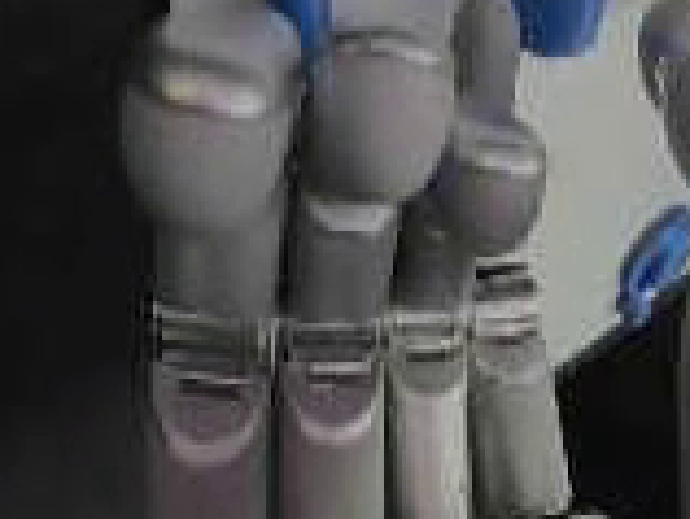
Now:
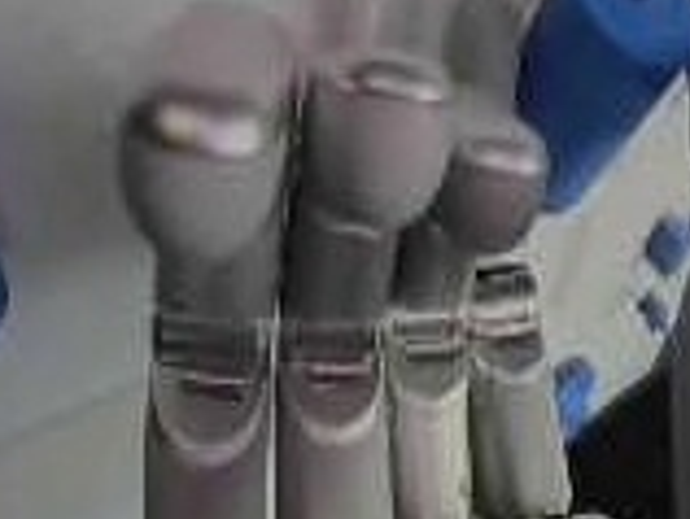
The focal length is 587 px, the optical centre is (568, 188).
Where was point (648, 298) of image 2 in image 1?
out of view
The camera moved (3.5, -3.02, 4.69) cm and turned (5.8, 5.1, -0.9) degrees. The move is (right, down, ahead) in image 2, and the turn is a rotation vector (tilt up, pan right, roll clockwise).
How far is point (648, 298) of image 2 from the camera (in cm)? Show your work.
In image 1: out of view, so can't triangulate
Depth by eye ≈ 34.9 cm
